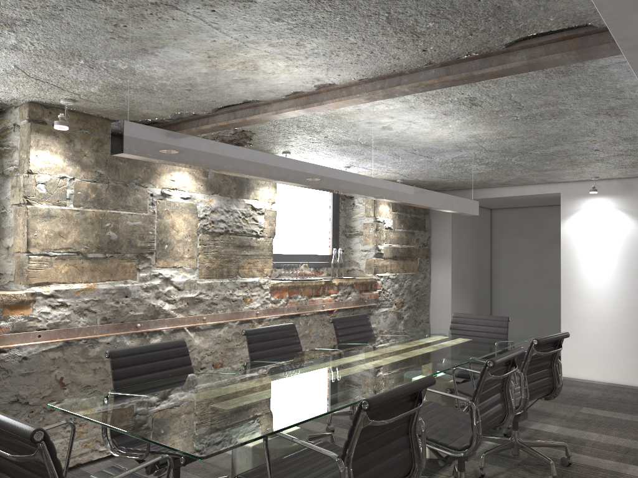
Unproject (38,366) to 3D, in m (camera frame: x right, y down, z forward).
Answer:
(-1.59, 0.72, 3.13)

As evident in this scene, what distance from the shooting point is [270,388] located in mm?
2406

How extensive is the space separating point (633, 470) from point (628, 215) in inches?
125

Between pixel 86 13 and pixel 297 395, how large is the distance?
1.67 metres

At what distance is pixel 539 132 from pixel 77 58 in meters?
2.89

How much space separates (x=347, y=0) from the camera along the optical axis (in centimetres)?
186

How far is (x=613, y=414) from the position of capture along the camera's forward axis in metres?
4.61

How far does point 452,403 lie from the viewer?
3.60 m

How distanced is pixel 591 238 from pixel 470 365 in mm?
3365

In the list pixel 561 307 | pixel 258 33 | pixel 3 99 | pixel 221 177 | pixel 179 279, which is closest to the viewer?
pixel 258 33

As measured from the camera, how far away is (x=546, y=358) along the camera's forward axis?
134 inches

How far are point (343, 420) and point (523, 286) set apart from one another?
435 centimetres

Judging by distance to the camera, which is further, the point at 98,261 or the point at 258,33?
the point at 98,261

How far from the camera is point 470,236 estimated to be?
7.39 m

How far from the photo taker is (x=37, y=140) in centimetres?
314

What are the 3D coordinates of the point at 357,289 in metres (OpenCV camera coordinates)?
(0.40, 0.52, 5.70)

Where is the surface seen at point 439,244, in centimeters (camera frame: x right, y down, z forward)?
(153, 7, 702)

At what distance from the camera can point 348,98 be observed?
272cm

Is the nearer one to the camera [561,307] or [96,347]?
[96,347]

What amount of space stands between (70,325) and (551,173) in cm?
460

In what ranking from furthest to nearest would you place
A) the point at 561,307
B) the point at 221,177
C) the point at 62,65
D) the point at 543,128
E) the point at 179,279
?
the point at 561,307, the point at 221,177, the point at 179,279, the point at 543,128, the point at 62,65

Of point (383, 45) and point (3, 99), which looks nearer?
point (383, 45)

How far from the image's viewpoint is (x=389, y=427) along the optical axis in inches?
79.1
